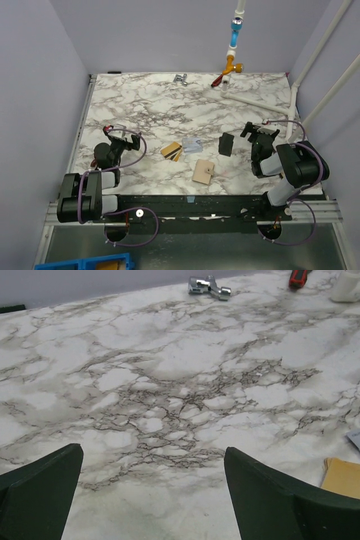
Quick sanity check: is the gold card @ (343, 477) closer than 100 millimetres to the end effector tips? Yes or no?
No
